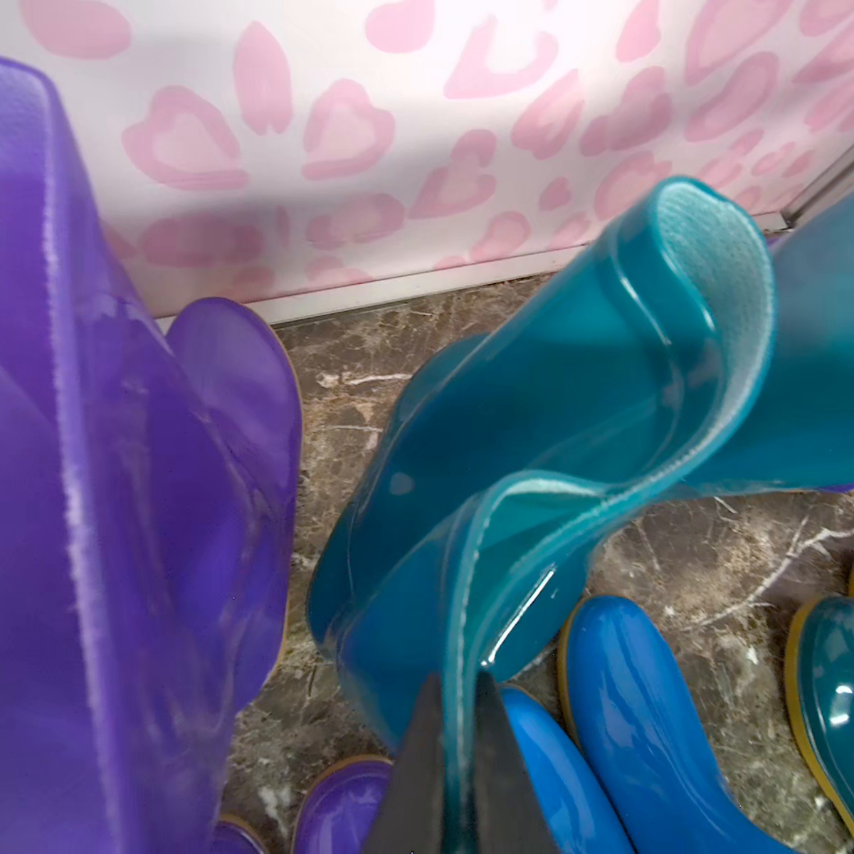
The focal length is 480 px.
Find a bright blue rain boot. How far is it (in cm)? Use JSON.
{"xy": [630, 713], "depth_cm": 29.5}
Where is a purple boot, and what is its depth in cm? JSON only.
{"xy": [341, 805], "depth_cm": 25.6}
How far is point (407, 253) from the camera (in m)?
0.410
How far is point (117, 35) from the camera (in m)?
0.209
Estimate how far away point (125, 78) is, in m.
0.224
